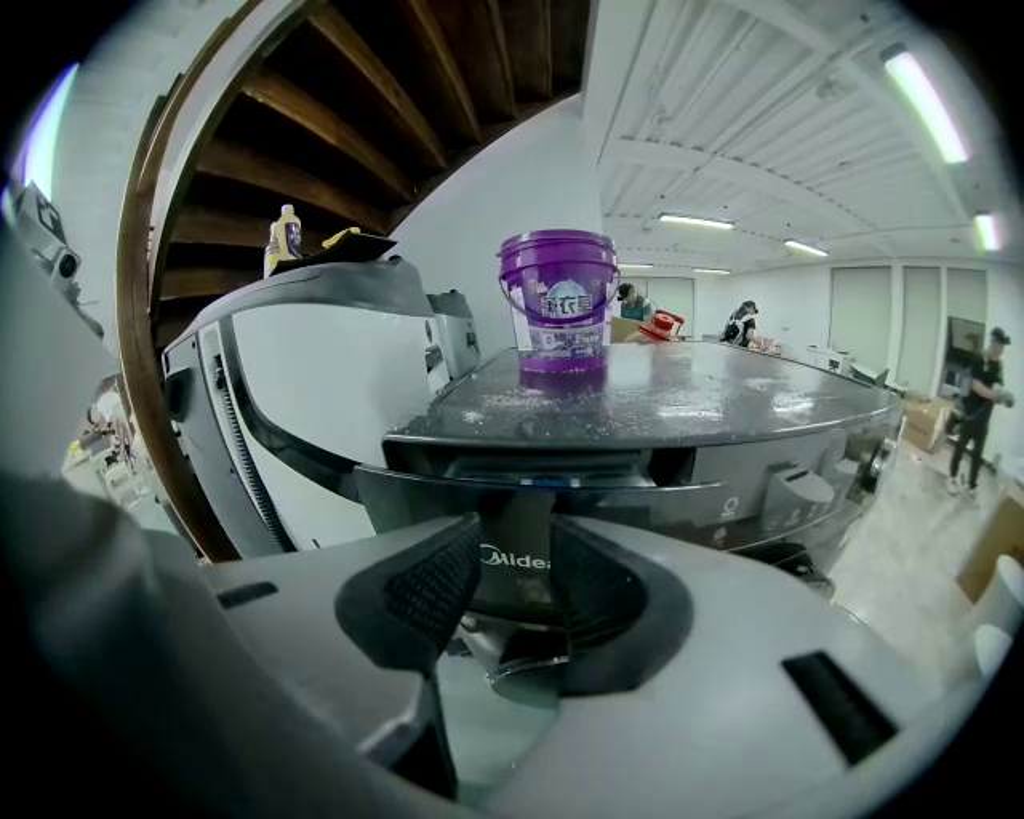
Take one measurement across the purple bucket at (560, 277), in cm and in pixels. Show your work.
Real span ~ 13.4 cm
Edge pixels: (509, 301), (610, 301)
Span in pixels = 610 - 509 = 101 px
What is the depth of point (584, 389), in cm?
23.2
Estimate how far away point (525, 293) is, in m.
0.296
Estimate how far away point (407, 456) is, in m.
0.168
